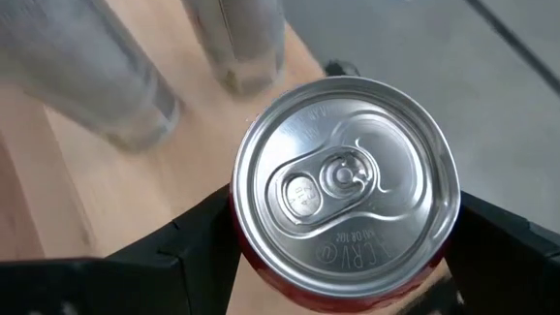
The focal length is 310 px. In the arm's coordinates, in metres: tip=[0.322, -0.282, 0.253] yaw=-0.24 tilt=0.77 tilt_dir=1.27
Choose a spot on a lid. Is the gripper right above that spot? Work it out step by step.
Lid: at (346, 194)
Where the gripper would land: (346, 193)
Offset right in the image ≈ -0.003 m
Offset up in the image ≈ -0.007 m
Image right, in the arm's axes = (cos(yaw), sin(yaw)) = (cos(-0.24), sin(-0.24)) = (0.971, -0.238)
Image up, in the arm's axes = (-sin(yaw), cos(yaw)) = (0.238, 0.971)
Move = offset right × image right + offset up × image up = -0.003 × (0.971, -0.238) + (-0.007) × (0.238, 0.971) = (-0.005, -0.006) m
New position = tip + move = (0.322, -0.282) + (-0.005, -0.006) = (0.317, -0.288) m
Length of the move = √((-0.005)² + (-0.006)²) = 0.008 m
Lined up (within 0.02 m)? 0.008 < 0.02, so yes
